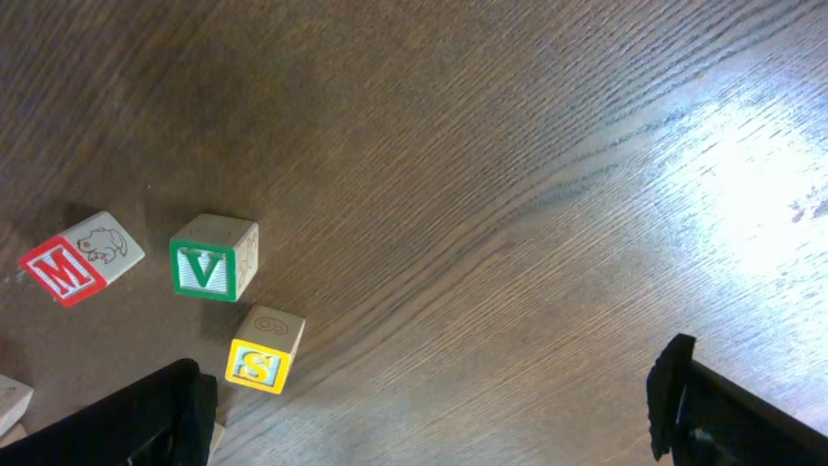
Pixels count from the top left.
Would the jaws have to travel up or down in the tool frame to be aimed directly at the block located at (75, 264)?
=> down
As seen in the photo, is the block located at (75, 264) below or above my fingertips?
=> above
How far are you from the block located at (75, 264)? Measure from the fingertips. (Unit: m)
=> about 0.184 m
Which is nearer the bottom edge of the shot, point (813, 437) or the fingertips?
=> point (813, 437)
